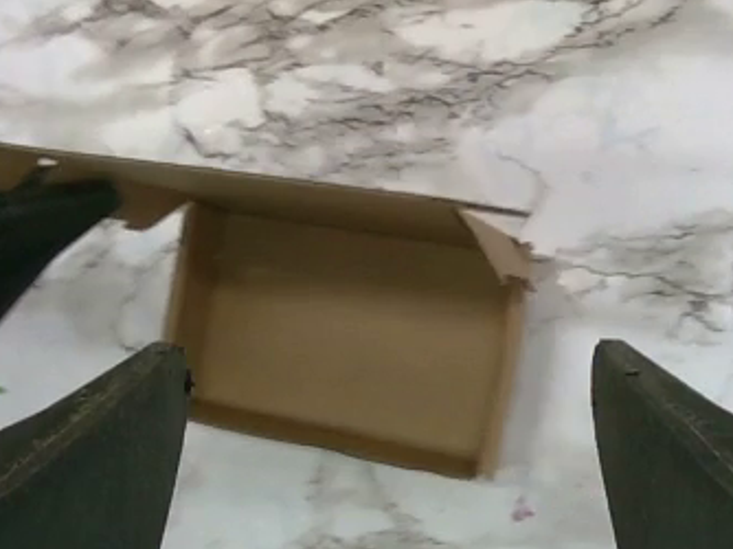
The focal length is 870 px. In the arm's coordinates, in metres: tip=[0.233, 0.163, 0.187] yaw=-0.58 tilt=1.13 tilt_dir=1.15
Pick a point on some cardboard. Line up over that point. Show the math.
Cardboard: pixel (343, 319)
Going straight down, the gripper lands at: (563, 404)
Gap right in the image ≈ -0.083 m
Gap up in the image ≈ 0.035 m
Image right, in the arm's axes = (cos(yaw), sin(yaw)) = (cos(-0.58), sin(-0.58)) = (0.836, -0.548)
Image up, in the arm's axes = (-sin(yaw), cos(yaw)) = (0.548, 0.836)
Move = gap right × image right + gap up × image up = -0.083 × (0.836, -0.548) + 0.035 × (0.548, 0.836) = (-0.050, 0.075) m
Goal = tip + move = (0.233, 0.163) + (-0.050, 0.075) = (0.183, 0.238) m
Length of the move = √((-0.050)² + 0.075²) = 0.090 m
Lined up before moving (within 0.02 m)? 0.090 ≥ 0.02, so no
